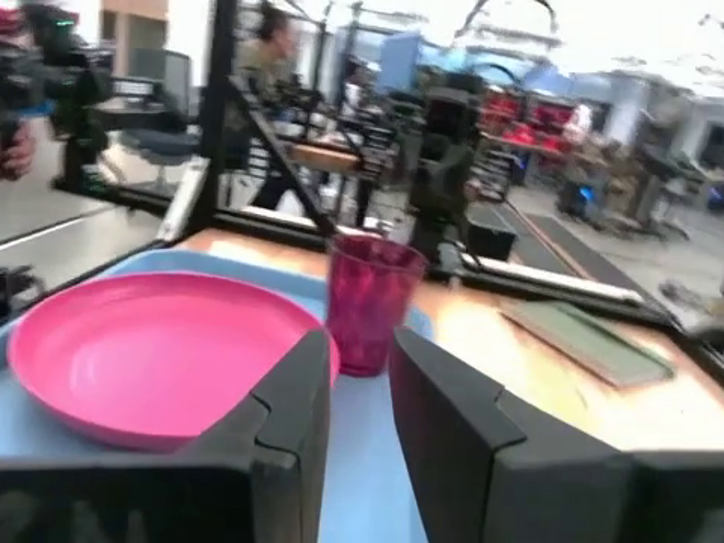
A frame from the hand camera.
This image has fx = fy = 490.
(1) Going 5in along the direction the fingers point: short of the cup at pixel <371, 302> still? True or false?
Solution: True
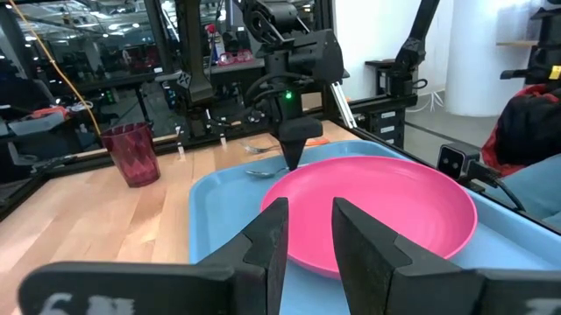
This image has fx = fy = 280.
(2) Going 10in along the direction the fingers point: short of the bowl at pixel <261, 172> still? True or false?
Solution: True
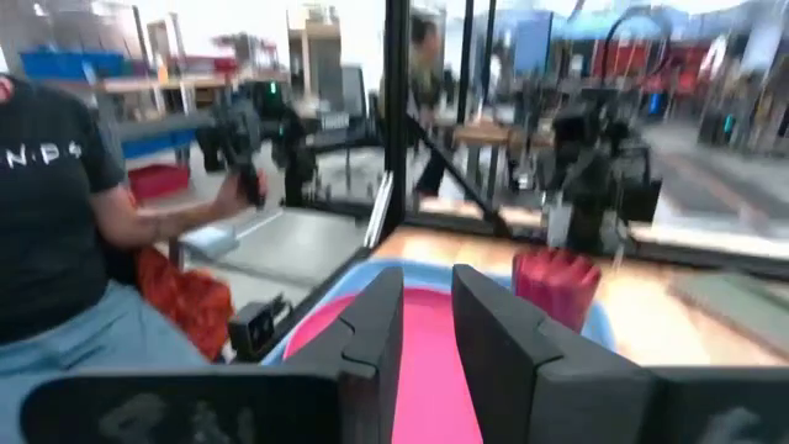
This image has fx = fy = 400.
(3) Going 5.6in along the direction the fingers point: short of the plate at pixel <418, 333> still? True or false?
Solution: True
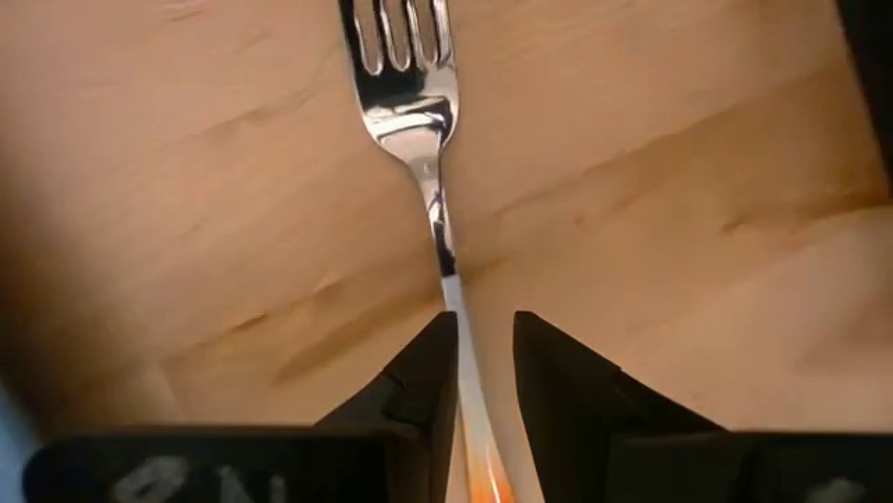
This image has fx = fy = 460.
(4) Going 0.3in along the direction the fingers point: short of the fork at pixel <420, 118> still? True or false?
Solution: True
